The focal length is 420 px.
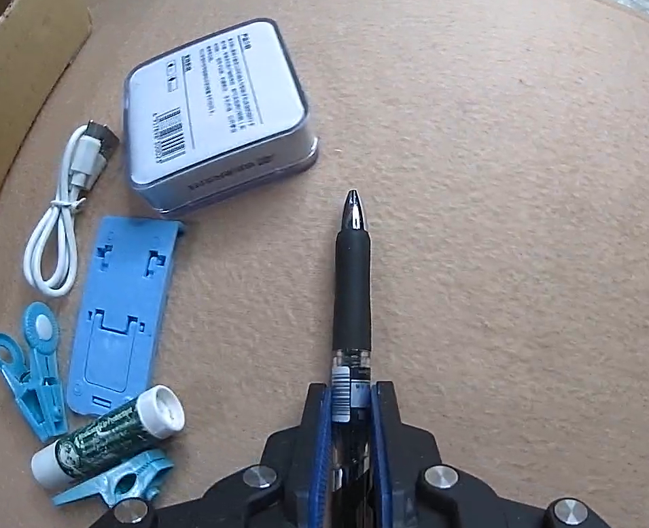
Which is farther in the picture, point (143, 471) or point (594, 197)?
point (594, 197)

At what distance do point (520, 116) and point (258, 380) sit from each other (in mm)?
145

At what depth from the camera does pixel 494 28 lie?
0.570ft

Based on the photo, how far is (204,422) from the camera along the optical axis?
0.130 metres

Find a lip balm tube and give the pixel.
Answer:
(107, 438)

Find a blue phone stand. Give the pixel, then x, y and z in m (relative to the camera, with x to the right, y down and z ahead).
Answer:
(123, 311), at (-0.073, 0.016, 0.140)

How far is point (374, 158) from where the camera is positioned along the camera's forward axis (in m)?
0.154

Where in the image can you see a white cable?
(66,222)

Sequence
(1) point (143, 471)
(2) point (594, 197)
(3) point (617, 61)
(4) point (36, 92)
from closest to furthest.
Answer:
(1) point (143, 471) → (2) point (594, 197) → (3) point (617, 61) → (4) point (36, 92)

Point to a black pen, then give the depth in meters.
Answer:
[353,277], 0.132 meters

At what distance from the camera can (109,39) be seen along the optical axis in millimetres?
208

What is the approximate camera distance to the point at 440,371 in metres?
0.127

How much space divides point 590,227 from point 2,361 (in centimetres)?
23.7

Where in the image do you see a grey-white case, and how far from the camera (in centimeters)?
[219, 113], 14.0 centimeters

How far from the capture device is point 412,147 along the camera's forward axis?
0.154m

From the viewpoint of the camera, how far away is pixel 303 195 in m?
0.153

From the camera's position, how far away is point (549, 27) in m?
0.172

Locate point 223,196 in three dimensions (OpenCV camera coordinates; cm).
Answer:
(-3.8, -2.6, 15.4)

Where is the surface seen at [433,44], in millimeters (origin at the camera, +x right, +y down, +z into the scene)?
(49, -103, 172)

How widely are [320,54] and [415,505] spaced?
18.0 centimetres

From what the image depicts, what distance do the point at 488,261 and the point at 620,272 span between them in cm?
5.4
